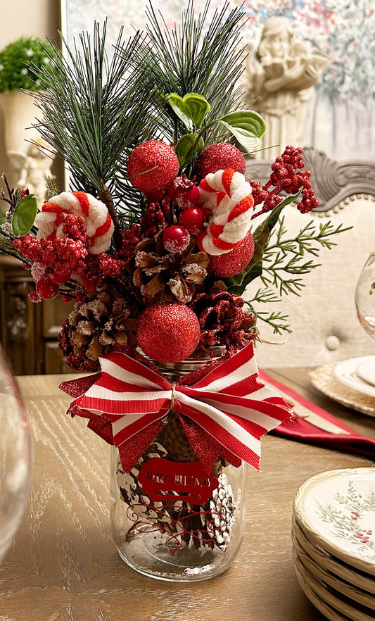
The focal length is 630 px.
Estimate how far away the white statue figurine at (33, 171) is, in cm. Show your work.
Endpoints: (13, 151), (41, 204)
Actual span ≈ 18.8 cm
Span in pixels = √((41 − 13)² + (204 − 151)²) = 60 px
Depth = focal length × actual span ÷ span in pixels = 630 × 18.8 ÷ 60 = 197.4 cm
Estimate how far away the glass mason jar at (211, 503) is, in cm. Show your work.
Endpoints: (175, 414), (175, 581)
Actual span ≈ 11.2 cm
Span in pixels = 581 − 414 = 167 px
Depth = focal length × actual span ÷ span in pixels = 630 × 11.2 ÷ 167 = 42.3 cm
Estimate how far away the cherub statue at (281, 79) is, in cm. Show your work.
Endpoints: (292, 29), (255, 156)
Actual span ≈ 36.3 cm
Span in pixels = √((292 − 255)² + (156 − 29)²) = 132 px
Depth = focal length × actual span ÷ span in pixels = 630 × 36.3 ÷ 132 = 173.2 cm
